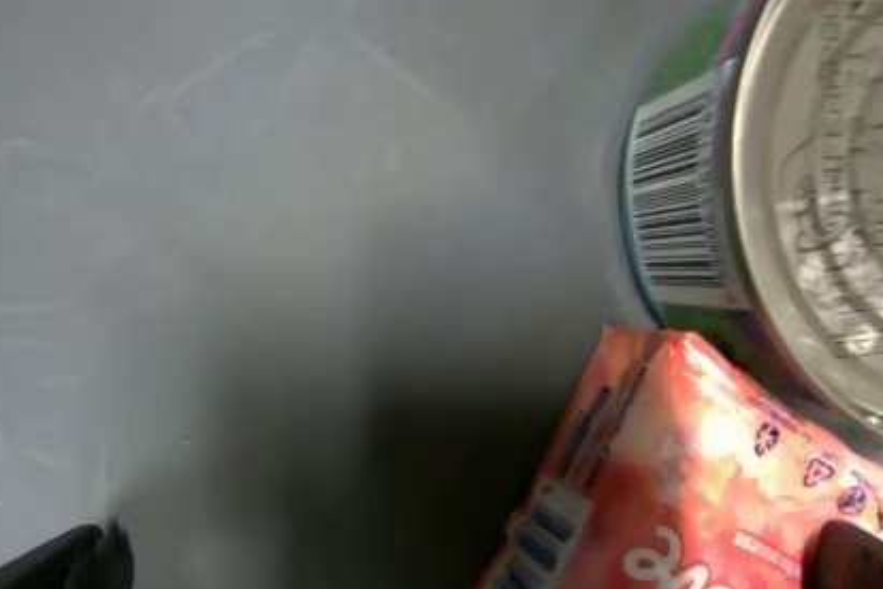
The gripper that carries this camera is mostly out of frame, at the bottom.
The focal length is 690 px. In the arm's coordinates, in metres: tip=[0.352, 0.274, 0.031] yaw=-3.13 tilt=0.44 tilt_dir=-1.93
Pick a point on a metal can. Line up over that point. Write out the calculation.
Metal can: at (881, 190)
Where the gripper would land: (442, 525)
Offset right in the image ~ 0.050 m
Offset up in the image ~ 0.050 m
Image right, in the arm's axes = (cos(yaw), sin(yaw)) = (cos(-3.13), sin(-3.13)) = (-1.000, -0.012)
Image up, in the arm's axes = (-sin(yaw), cos(yaw)) = (0.012, -1.000)
Move = offset right * image right + offset up * image up = 0.050 * (-1.000, -0.012) + 0.050 * (0.012, -1.000) = (-0.049, -0.051) m
New position = tip + move = (0.352, 0.274) + (-0.049, -0.051) = (0.303, 0.223) m
Length of the move = sqrt((-0.049)**2 + (-0.051)**2) = 0.071 m
Already lined up (within 0.02 m)? 0.071 >= 0.02, so no
